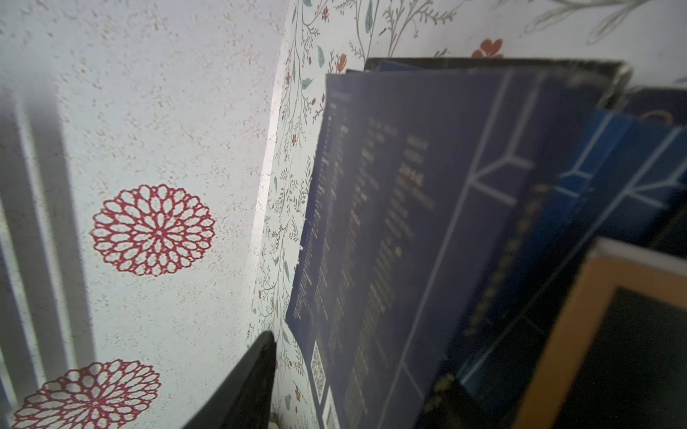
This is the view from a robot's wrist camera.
Estimate, in the real 3D scene, the distance from point 316,44 to point 212,259.
A: 0.418 m
B: 1.631 m
C: 0.825 m
D: 0.211 m
-> A
Is point 593,28 set back farther from the camera than point 348,52?
A: No
B: Yes
-> A
What's the camera's distance to point 316,44?
A: 0.610 m
B: 0.291 m
-> B
dist point 185,74 to point 275,410?
A: 0.515 m
B: 1.040 m
C: 0.255 m
D: 0.126 m
-> A
Find the depth of point 275,410.
A: 0.279 m
B: 0.402 m
C: 0.578 m
D: 0.832 m
-> B
What's the camera depth reading for point 185,74?
A: 0.351 m
B: 0.734 m
-> A
